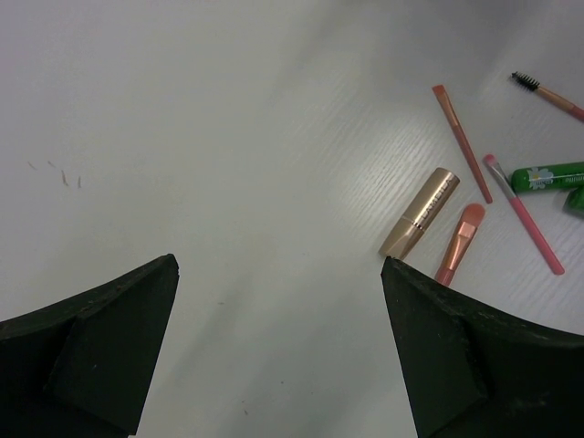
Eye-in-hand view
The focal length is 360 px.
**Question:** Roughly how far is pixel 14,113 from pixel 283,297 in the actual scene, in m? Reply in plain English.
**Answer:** As the crow flies, pixel 14,113 to pixel 283,297 is 0.326 m.

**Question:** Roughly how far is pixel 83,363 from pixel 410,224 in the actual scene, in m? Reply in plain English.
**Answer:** As the crow flies, pixel 83,363 to pixel 410,224 is 0.239 m.

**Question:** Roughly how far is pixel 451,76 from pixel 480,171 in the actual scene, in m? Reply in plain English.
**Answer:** As the crow flies, pixel 451,76 to pixel 480,171 is 0.082 m.

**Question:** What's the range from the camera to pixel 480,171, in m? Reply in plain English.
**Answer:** In this image, the depth of pixel 480,171 is roughly 0.281 m.

